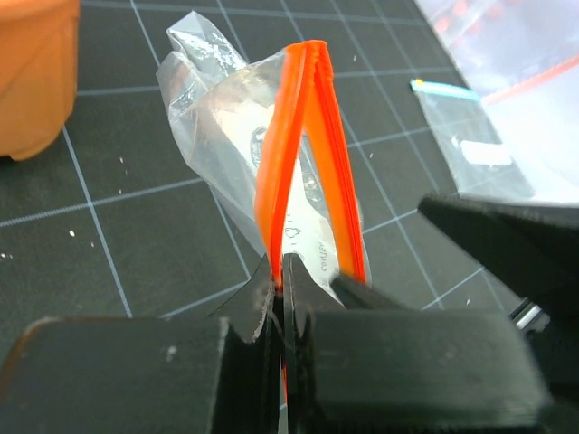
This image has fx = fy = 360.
The picture puts the spot at (427, 307) at a depth of 0.41 m.
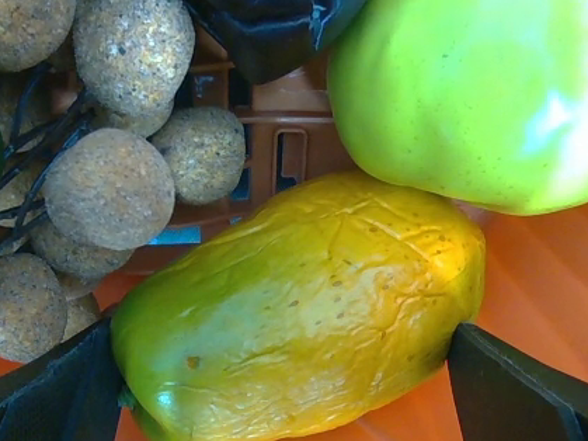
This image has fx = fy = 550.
The picture puts the spot at (557, 110) at a depth of 0.10 m.
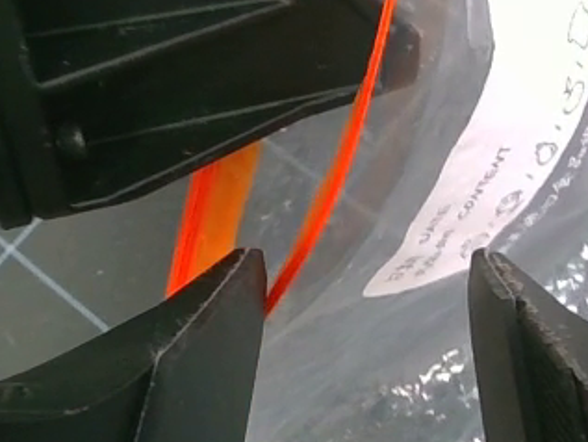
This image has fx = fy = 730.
The picture puts the spot at (125, 361) at a depth of 0.09 m.
